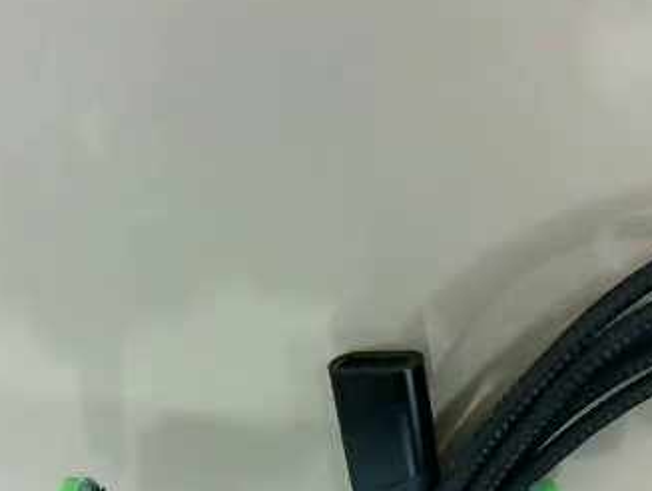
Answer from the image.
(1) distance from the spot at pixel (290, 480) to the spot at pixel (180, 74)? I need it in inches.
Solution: They're about 3.4 inches apart.
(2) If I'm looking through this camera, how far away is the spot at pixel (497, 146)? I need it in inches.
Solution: That's 4.9 inches.
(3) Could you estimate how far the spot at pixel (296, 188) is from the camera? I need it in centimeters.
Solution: I'd estimate 13.0 centimeters.
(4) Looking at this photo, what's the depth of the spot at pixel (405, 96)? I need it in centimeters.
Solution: Around 12.3 centimeters.
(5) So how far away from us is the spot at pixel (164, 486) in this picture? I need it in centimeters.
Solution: Looks like 15.5 centimeters.
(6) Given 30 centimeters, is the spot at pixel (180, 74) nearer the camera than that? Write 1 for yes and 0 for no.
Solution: 1
